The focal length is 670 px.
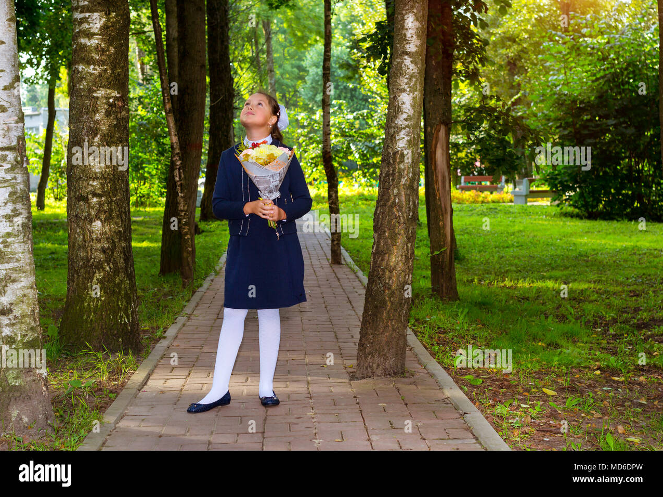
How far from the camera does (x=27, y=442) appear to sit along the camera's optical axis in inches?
168

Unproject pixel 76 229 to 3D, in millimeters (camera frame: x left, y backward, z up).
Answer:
(2344, -6130, 175)

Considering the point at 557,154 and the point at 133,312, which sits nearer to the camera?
the point at 133,312

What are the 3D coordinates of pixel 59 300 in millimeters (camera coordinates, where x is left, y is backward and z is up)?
(3781, -9261, -727)

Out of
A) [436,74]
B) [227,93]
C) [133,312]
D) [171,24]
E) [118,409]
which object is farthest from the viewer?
[227,93]

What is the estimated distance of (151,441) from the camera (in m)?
4.28

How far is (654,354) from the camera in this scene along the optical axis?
6.90m

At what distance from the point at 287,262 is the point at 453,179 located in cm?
2878

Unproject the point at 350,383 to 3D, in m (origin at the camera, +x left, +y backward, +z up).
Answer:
(-0.16, -5.54, -1.12)

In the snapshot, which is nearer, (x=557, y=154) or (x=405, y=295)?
(x=405, y=295)

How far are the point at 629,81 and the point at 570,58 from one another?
2051mm

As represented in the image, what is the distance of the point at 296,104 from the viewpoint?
65996 millimetres

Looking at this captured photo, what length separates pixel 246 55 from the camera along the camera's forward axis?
27027 mm

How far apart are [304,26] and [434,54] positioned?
10954 mm

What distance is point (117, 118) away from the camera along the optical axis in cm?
624

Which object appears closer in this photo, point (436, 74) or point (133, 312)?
point (133, 312)

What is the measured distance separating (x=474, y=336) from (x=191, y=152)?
5.61 m

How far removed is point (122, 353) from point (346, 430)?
9.16 ft

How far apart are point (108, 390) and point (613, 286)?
798cm

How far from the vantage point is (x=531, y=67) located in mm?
35919

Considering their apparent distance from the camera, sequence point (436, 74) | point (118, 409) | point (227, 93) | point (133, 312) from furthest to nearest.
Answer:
point (227, 93) > point (436, 74) > point (133, 312) > point (118, 409)
